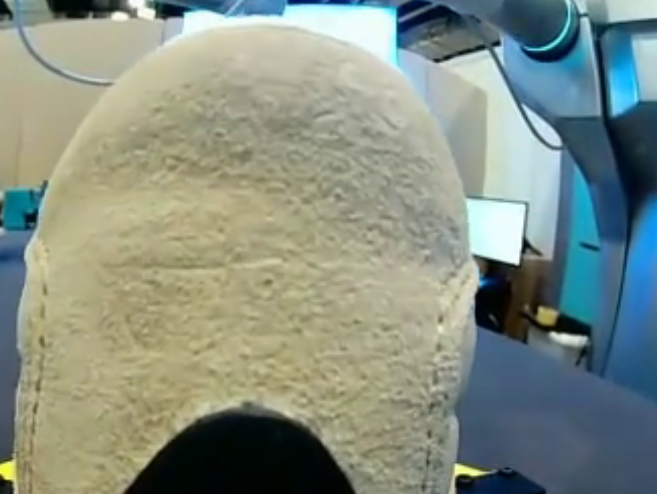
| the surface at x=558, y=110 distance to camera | 0.55 meters |
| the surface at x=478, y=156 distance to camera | 3.04 meters |
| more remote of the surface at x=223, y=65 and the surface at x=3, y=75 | The surface at x=3, y=75 |
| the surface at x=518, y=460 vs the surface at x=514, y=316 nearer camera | The surface at x=518, y=460 |
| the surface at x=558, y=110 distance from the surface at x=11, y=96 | 2.56 meters |
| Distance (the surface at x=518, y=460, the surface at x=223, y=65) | 0.20 meters |
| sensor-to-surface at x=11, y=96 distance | 1.84 meters |
